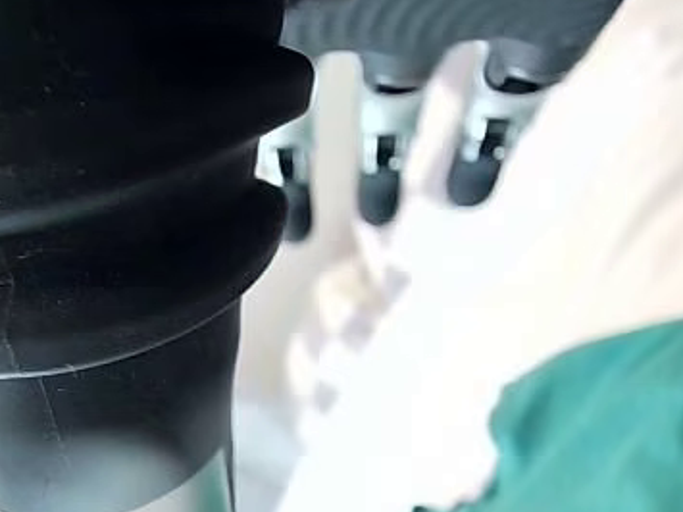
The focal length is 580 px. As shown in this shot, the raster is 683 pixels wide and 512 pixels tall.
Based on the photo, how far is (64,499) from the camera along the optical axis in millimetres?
70

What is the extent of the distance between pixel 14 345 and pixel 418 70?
0.324 ft

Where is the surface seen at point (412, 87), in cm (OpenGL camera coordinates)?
(1.7, 4.1, -14.5)

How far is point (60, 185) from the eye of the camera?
51 mm

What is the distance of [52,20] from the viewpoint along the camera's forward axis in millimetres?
47

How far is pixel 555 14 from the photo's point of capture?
95mm

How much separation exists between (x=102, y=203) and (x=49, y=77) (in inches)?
0.46

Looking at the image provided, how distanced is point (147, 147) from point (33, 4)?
0.046 ft

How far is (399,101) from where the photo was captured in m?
0.151

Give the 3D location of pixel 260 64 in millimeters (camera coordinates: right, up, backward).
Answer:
(-9, 20, -62)

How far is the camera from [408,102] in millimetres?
153

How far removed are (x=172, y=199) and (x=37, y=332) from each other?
1.9 centimetres

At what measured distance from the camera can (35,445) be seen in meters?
0.068

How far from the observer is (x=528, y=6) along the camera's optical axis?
9.3 cm

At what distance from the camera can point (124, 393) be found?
0.219 feet

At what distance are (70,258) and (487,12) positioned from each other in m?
0.073

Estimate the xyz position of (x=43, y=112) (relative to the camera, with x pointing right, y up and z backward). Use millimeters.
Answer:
(-26, 12, -49)

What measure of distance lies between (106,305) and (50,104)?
2.0cm
